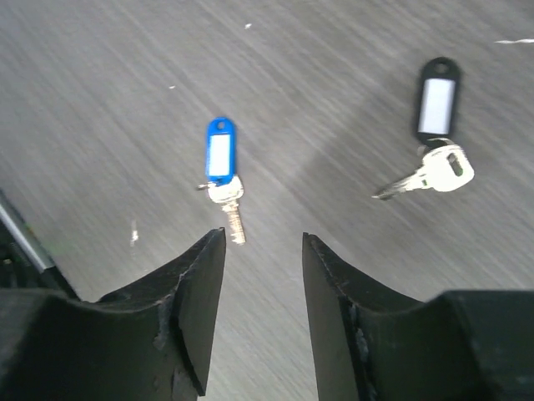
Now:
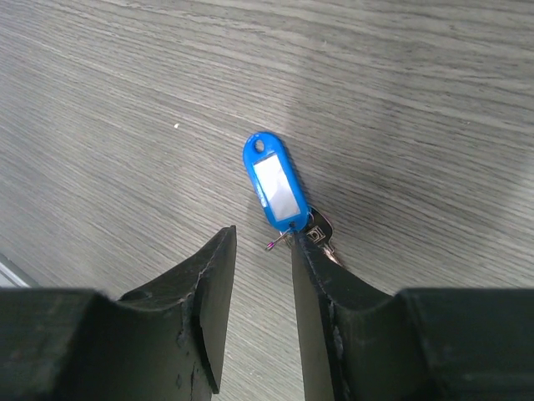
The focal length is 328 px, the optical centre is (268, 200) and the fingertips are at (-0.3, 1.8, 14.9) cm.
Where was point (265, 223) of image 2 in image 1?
[202, 174]
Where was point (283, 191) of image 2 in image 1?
[222, 159]
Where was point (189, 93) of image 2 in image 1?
[191, 72]
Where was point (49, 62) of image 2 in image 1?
out of view
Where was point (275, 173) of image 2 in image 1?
[223, 146]
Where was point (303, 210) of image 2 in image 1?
[230, 174]
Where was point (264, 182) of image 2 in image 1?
[213, 149]
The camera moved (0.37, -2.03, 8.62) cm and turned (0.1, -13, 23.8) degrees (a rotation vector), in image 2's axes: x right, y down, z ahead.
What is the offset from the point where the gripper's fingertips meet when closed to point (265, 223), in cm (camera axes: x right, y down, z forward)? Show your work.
Same point in image 1: (202, 174)
Lens distortion: small
With the camera's turn undone = (202, 174) rotated by (-0.1, 13, -23.8) degrees = (271, 188)
Disparity in y = 188 - 223 = -35 px
Pixels from centre = 188 - 200 = -12 px
Depth = (focal length × move down - pixels from centre × move ahead) / disparity = (328 × (-2.03) - (-12) × 8.62) / (-35) = (-665.84 - (-103.44)) / (-35) = -562.4 / (-35) = 16.1 cm
Right of the camera = (x - centre x) × depth / focal length = (265 - 268) × 16.1 / 328 = -0.1 cm
Down from the camera = (y - centre y) × depth / focal length = (223 - 200) × 16.1 / 328 = 1.1 cm
From the fingertips = (right, down, depth) - fingertips = (-0.1, 1.1, 16.1) - (-0.3, 1.8, 14.9) = (0.2, -0.7, 1.2) cm
Between the fingers? maybe
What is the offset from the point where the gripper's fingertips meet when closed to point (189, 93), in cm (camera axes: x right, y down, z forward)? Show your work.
Same point in image 1: (191, 72)
Lens distortion: small
With the camera's turn undone = (191, 72) rotated by (-0.1, 13, -23.8) degrees = (222, 103)
Disparity in x = 222 - 189 = 33 px
Pixels from centre = 222 - 268 = -46 px
Depth = (focal length × move right - pixels from centre × move ahead) / disparity = (328 × 0.37 - (-46) × 8.62) / 33 = (121.36 - (-396.52)) / 33 = 517.88 / 33 = 15.7 cm
Right of the camera = (x - centre x) × depth / focal length = (189 - 268) × 15.7 / 328 = -3.8 cm
Down from the camera = (y - centre y) × depth / focal length = (93 - 200) × 15.7 / 328 = -5.1 cm
From the fingertips = (right, down, depth) - fingertips = (-3.8, -5.1, 15.7) - (-0.3, 1.8, 14.9) = (-3.5, -6.9, 0.8) cm
Between the fingers? no
